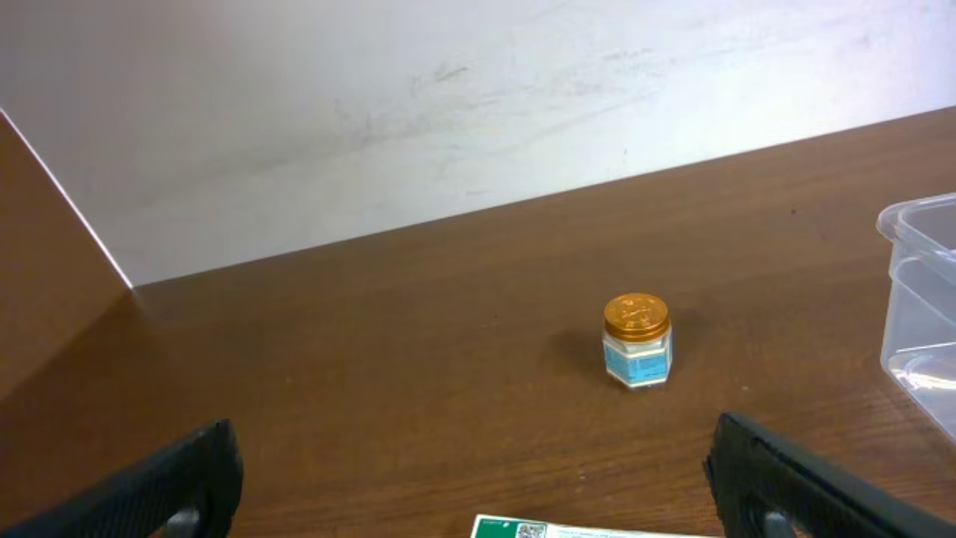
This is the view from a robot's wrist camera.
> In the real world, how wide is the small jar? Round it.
0.04 m
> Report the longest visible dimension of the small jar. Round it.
0.06 m
